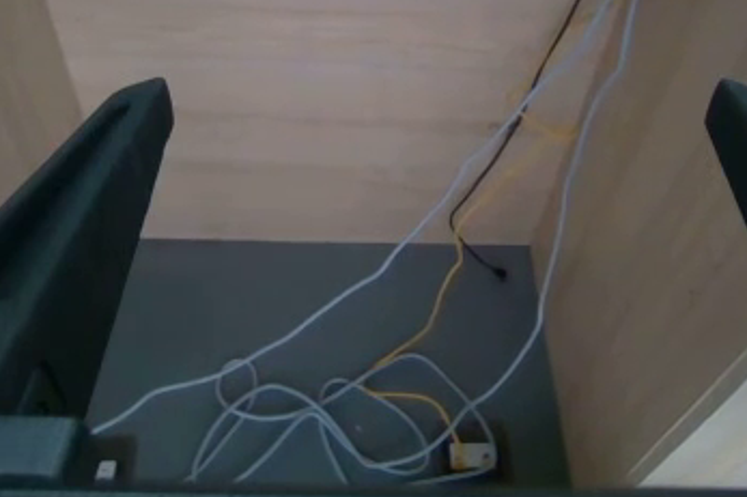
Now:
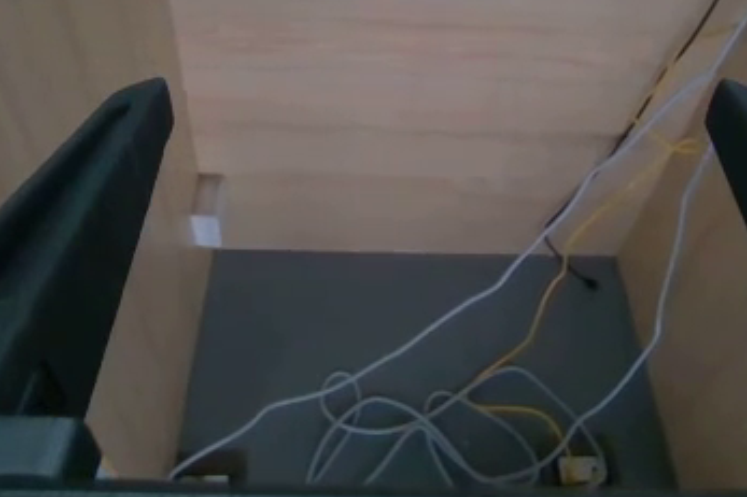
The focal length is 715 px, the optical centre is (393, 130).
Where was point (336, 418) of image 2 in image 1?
[229, 404]
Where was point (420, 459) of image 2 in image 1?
[311, 445]
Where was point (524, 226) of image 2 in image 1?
[429, 215]
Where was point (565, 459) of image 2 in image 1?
[454, 445]
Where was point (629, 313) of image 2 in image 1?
[534, 302]
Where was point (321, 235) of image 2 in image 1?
[228, 223]
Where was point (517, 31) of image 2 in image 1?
[390, 16]
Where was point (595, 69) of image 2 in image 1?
[475, 56]
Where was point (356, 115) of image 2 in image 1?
[243, 101]
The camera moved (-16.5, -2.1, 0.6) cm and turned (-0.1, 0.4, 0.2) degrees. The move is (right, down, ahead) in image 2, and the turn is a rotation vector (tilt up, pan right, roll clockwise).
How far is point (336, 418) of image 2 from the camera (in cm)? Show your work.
Same point in image 1: (229, 404)
Lens distortion: small
With the camera's turn undone = (229, 404) rotated by (0.1, -0.4, -0.2) degrees = (225, 404)
Shift in x = 225 - 336 = -111 px
Pixels from centre = 225 - 393 = -168 px
Depth = (focal length * move right - pixels from centre * move ahead) / shift = (715 * (-16.5) - (-168) * 0.6) / (-111) = (-11797.5 - (-100.8)) / (-111) = -11696.7 / (-111) = 105.4 cm
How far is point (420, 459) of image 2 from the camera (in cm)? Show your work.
Same point in image 1: (311, 445)
Lens distortion: small
With the camera's turn undone = (311, 445) rotated by (0.1, -0.4, -0.2) degrees = (307, 444)
Shift in x = 307 - 420 = -113 px
Pixels from centre = 307 - 393 = -86 px
Depth = (focal length * move right - pixels from centre * move ahead) / shift = (715 * (-16.5) - (-86) * 0.6) / (-113) = (-11797.5 - (-51.6)) / (-113) = -11745.9 / (-113) = 103.9 cm
